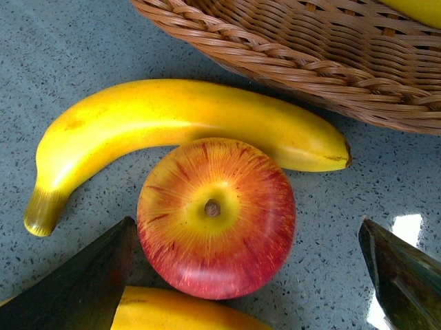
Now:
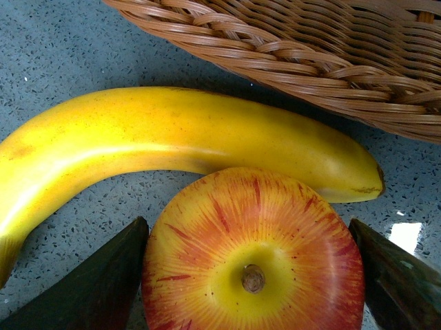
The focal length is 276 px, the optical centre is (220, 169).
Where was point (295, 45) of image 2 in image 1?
[280, 47]
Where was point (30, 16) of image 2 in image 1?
[69, 25]
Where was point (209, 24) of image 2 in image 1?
[219, 31]
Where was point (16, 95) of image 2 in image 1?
[58, 87]
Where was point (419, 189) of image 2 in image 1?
[382, 165]
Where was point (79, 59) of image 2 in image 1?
[110, 60]
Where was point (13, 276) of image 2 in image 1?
[57, 226]
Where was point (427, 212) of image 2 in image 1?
[388, 183]
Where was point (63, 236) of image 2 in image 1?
[97, 197]
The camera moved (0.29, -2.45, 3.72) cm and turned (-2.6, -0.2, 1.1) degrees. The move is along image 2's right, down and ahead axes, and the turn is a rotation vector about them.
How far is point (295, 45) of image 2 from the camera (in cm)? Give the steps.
Same point in image 1: (280, 47)
Lens distortion: small
Corrected for the turn = (280, 47) rotated by (2.6, 0.2, -1.1) degrees = (280, 30)
Parallax in x = 280 - 295 = -15 px
Pixels from centre = 280 - 220 = 60 px
Depth = (focal length × move right - pixels from centre × move ahead) / parallax = (276 × 0.29 - 60 × 3.72) / (-15) = (80.04 - 223.2) / (-15) = -143.16 / (-15) = 9.5 cm
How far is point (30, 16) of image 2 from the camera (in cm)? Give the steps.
Same point in image 1: (69, 25)
Lens distortion: small
Corrected for the turn = (69, 25) rotated by (2.6, 0.2, -1.1) degrees = (64, 12)
Parallax in x = 64 - 30 = 34 px
Pixels from centre = 64 - 220 = -156 px
Depth = (focal length × move right - pixels from centre × move ahead) / parallax = (276 × 0.29 - (-156) × 3.72) / 34 = (80.04 - (-580.32)) / 34 = 660.36 / 34 = 19.4 cm
